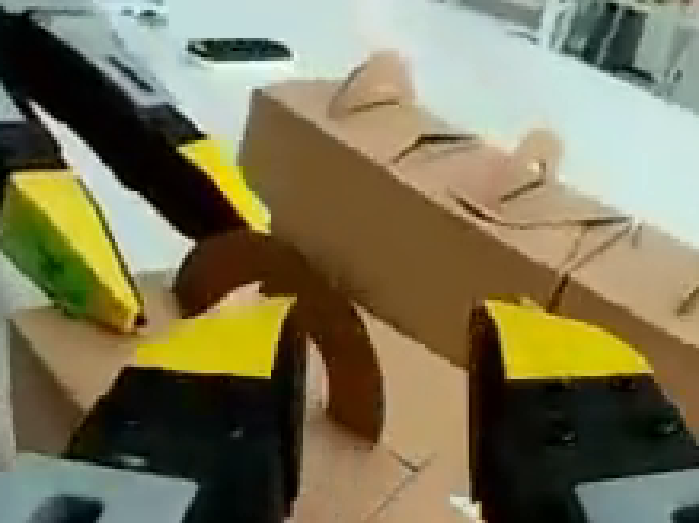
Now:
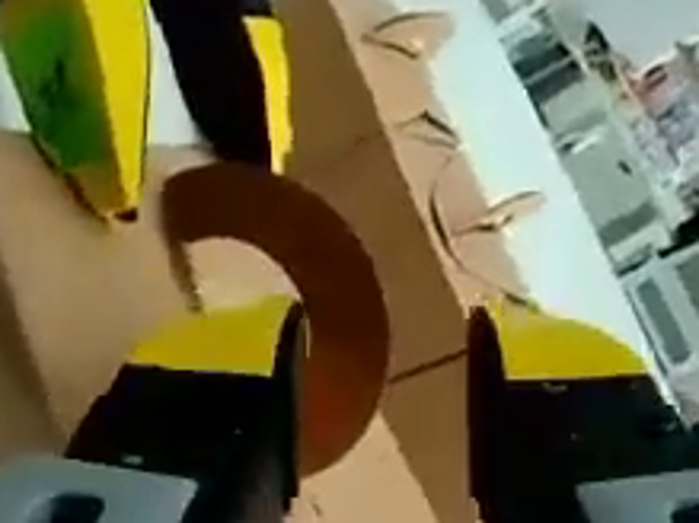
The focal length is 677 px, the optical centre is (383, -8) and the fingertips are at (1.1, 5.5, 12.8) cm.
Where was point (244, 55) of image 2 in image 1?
[199, 180]
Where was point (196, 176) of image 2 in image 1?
[183, 271]
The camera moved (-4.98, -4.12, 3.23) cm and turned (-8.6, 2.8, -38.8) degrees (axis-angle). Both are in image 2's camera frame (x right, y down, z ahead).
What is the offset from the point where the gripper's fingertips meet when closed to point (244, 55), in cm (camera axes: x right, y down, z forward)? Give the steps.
In image 1: (199, 180)
Lens distortion: large, but it has little effect on this depth
Without the rotation = (199, 180) rotated by (8.6, -2.8, 38.8) degrees = (123, -82)
Disparity in y = -82 - 55 = -137 px
Pixels from centre = -82 - (-8) = -74 px
Depth = (focal length * move down - pixels from centre * move ahead) / disparity = (677 * (-4.12) - (-74) * 3.23) / (-137) = (-2789.24 - (-239.02)) / (-137) = -2550.22 / (-137) = 18.6 cm
Right of the camera = (x - centre x) * depth / focal length = (244 - 383) * 18.6 / 677 = -3.8 cm
Down from the camera = (y - centre y) * depth / focal length = (55 - (-8)) * 18.6 / 677 = 1.7 cm
From the fingertips = (right, down, depth) - fingertips = (-3.8, 1.7, 18.6) - (1.1, 5.5, 12.8) = (-4.9, -3.8, 5.8) cm
Between the fingers? no
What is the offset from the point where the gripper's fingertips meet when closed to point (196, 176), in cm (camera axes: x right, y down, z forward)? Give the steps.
In image 1: (183, 271)
Lens distortion: large, but it has little effect on this depth
Without the rotation = (183, 271) rotated by (8.6, -2.8, 38.8) degrees = (58, -22)
Disparity in y = -22 - 176 = -198 px
Pixels from centre = -22 - (-8) = -14 px
Depth = (focal length * move down - pixels from centre * move ahead) / disparity = (677 * (-4.12) - (-14) * 3.23) / (-198) = (-2789.24 - (-45.22)) / (-198) = -2744.02 / (-198) = 13.9 cm
Right of the camera: about -4.0 cm
Down from the camera: about 4.0 cm
From the fingertips = (right, down, depth) - fingertips = (-4.0, 4.0, 13.9) - (1.1, 5.5, 12.8) = (-5.1, -1.5, 1.1) cm
Between the fingers? no
